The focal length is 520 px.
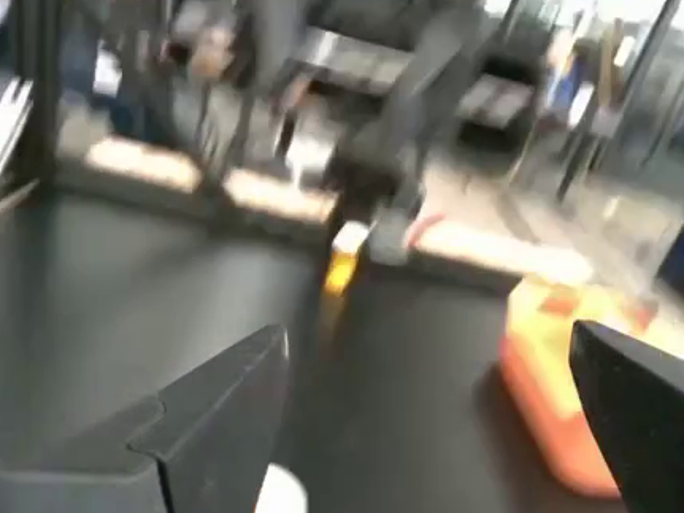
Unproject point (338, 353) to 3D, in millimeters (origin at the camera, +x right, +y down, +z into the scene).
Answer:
(-2, 88, 470)

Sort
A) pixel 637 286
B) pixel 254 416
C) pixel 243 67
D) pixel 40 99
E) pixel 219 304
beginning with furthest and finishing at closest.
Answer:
pixel 637 286
pixel 40 99
pixel 219 304
pixel 243 67
pixel 254 416

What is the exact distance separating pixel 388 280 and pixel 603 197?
13.413ft

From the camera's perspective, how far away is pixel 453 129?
0.852 feet

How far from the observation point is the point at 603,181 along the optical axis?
4.060 meters

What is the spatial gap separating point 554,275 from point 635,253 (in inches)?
132.27

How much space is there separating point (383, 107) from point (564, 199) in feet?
14.190

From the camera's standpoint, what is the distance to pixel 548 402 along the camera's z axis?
0.403 metres

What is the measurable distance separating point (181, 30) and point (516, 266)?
1.886ft

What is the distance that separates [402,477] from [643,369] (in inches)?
12.42

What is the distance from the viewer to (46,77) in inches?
21.58

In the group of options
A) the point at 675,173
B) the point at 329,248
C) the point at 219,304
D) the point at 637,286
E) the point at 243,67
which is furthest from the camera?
the point at 675,173

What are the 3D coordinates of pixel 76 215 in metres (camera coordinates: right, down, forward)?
(-0.278, -0.044, 0.574)

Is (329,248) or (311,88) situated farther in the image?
(329,248)

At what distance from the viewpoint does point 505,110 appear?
260 mm

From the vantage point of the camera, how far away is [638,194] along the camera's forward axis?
399.6 centimetres

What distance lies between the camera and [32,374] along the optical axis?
1.213 feet

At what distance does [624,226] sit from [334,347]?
162.60 inches

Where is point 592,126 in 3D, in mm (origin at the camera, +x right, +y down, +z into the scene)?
(2010, -1043, 3953)

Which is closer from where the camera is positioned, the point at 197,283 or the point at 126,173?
the point at 197,283

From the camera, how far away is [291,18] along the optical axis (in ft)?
0.770

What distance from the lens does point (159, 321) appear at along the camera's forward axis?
45.0 cm

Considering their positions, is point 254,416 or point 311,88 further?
point 311,88
